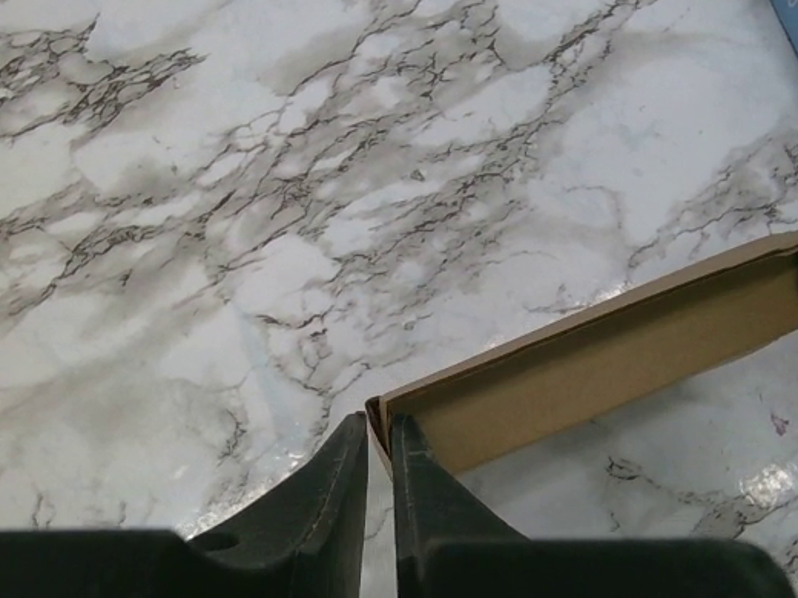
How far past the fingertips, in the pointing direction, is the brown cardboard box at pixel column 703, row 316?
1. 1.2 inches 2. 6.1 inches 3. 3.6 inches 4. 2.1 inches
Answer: 1
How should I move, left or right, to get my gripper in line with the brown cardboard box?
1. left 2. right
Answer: 2
